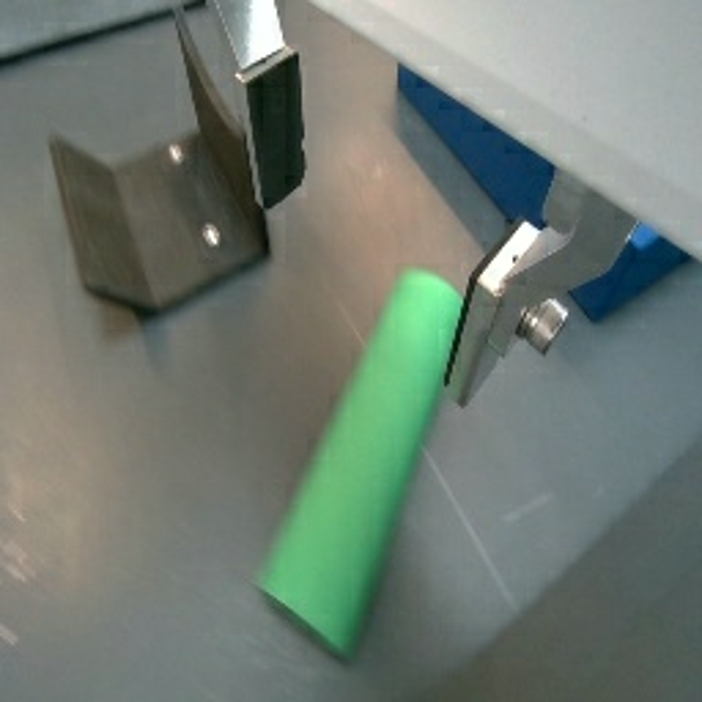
In this picture, how far from the camera is pixel (146, 152)? Measure in centimetres. Just the number.
32.5
What's the spatial distance between pixel (193, 401) and pixel (423, 585)? Measure in centimetres. Just the number.
14.2
Say the depth of pixel (193, 401). Measure in centimetres. Just the number.
23.9
Find the distance between pixel (237, 270) and the camera. Measure in centimetres. Just the number.
27.6
How far from pixel (39, 138) is pixel (146, 152)? Measure in centimetres. Just the number.
10.0
the depth at pixel (39, 138)? Measure in centimetres. Just the number.
34.4
Camera-to-pixel (218, 442) range? Measure in centimetres. Just the number.
22.8
Camera-to-pixel (423, 585) range? Measure in centimetres. Just the number.
19.7
